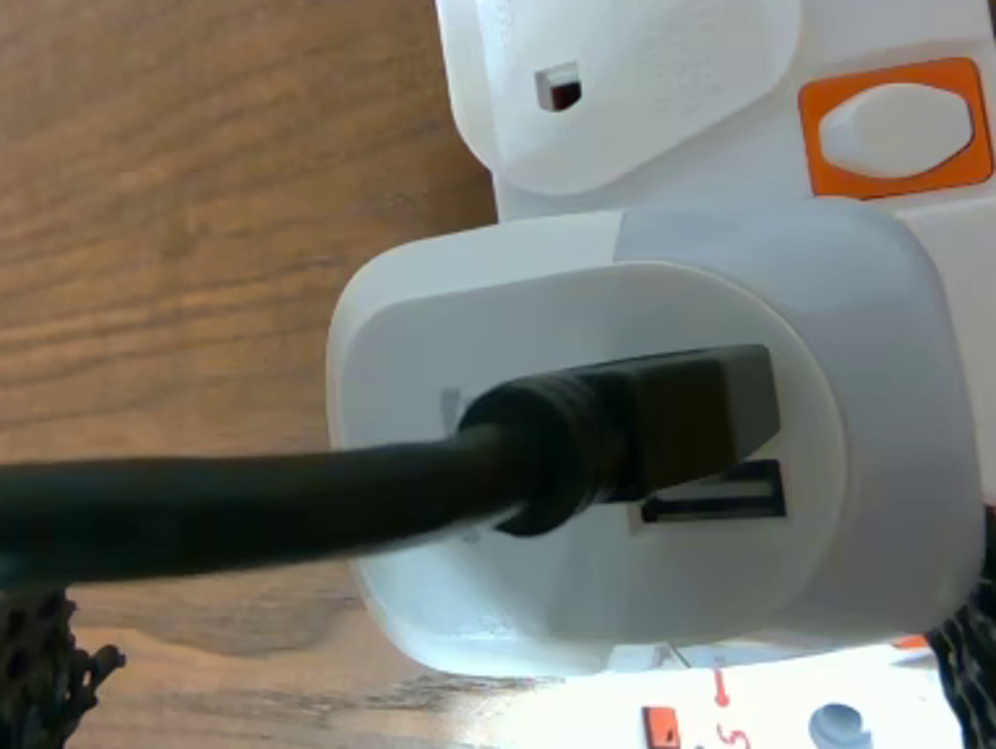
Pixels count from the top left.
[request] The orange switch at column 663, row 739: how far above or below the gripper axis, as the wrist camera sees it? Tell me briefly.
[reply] You need 32 mm down.
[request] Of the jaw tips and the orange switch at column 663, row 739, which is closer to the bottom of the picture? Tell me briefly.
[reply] The orange switch at column 663, row 739 is nearer the bottom of the picture than the jaw tips.
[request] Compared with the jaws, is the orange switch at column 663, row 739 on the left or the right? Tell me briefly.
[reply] Right, that's it.
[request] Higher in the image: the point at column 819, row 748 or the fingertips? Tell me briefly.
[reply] In the image, the fingertips appear higher than the point at column 819, row 748.
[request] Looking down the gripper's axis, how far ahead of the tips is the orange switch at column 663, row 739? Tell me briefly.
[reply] About 9 mm, forward only.
